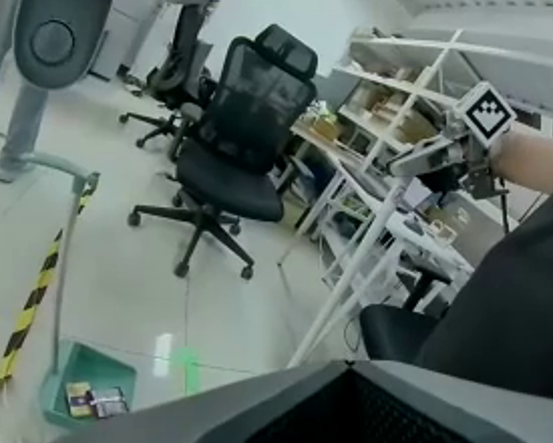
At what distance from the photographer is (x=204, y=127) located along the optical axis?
1.52 metres

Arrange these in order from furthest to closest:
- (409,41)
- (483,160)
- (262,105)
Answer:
(409,41), (262,105), (483,160)

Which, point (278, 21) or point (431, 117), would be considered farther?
point (278, 21)

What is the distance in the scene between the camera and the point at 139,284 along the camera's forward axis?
1.21 meters

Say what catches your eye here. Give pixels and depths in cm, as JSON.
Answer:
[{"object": "dustpan", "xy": [87, 389], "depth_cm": 75.7}]

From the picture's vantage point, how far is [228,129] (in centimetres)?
155.6

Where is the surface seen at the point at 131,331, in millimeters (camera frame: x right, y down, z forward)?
(-516, 378, 1023)

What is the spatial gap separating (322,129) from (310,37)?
191.8 centimetres

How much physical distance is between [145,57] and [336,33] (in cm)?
228.7

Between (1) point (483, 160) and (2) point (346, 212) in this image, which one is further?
(2) point (346, 212)

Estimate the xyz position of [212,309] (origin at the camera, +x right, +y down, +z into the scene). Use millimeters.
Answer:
(-286, 379, 1316)

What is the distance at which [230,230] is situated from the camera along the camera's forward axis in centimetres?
192.8

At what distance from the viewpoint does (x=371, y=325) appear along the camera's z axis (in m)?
0.85

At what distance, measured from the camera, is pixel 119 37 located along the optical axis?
267.9cm

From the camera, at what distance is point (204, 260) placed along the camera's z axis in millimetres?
1567

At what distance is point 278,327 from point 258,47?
139.5cm

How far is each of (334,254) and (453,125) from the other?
1.81 metres

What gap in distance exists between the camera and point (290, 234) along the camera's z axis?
239.0 cm
